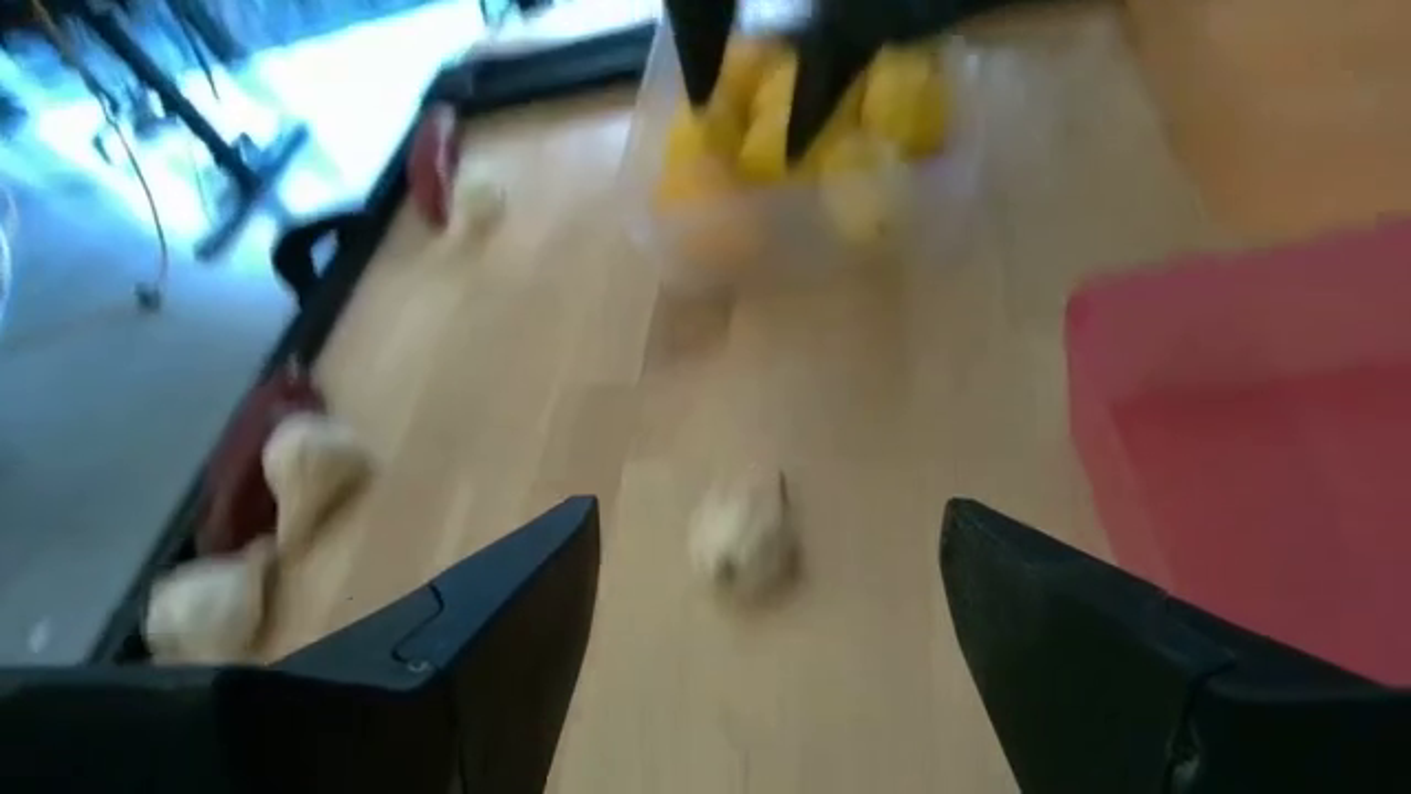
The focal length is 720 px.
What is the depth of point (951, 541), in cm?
10.3
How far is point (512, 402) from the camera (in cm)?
40.0
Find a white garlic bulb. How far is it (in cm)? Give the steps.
Location: (316, 459)
Edges: (265, 445), (331, 507)
Span in pixels = sqrt((331 - 265)**2 + (507 - 445)**2) = 91 px
Physical span ~ 4.6 cm
Depth = focal length * physical span / span in pixels = 720 * 4.6 / 91 = 36.4 cm
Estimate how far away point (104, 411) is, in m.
2.12
